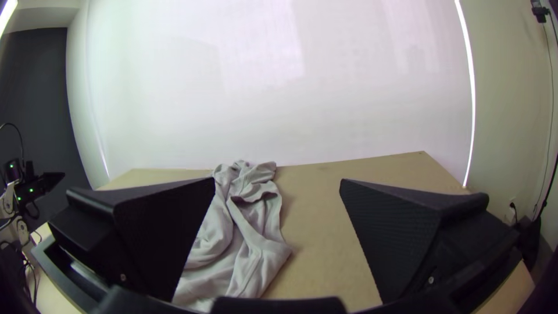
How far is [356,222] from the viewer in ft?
0.284

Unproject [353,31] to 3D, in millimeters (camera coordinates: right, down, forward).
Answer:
(213, -285, 482)

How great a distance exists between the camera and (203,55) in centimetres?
59.1

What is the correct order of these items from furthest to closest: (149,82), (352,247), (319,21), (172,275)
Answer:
(149,82)
(319,21)
(352,247)
(172,275)

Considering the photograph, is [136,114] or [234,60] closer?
[234,60]

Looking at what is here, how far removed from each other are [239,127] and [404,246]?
0.601m

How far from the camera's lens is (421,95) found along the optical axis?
0.481m

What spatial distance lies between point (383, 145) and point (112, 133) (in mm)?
1232

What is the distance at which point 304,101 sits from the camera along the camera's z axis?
0.562 m

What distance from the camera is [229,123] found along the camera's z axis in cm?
63.0

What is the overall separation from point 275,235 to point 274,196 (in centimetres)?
11.9

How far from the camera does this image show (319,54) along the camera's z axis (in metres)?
0.521

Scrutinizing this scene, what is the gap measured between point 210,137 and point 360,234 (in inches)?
25.15

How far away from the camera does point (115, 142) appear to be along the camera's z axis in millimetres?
807

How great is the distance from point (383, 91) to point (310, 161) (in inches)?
11.90

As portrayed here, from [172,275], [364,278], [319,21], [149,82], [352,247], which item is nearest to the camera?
[172,275]

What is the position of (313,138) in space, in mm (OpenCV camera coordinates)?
(104, 17, 579)

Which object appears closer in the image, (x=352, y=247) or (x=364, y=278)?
(x=364, y=278)

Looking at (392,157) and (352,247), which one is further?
(392,157)

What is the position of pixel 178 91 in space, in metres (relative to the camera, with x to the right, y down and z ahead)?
(-0.357, -0.148, 0.646)

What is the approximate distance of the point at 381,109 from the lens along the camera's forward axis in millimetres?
520

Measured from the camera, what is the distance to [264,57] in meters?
0.555

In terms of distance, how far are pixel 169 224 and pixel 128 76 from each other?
929 mm
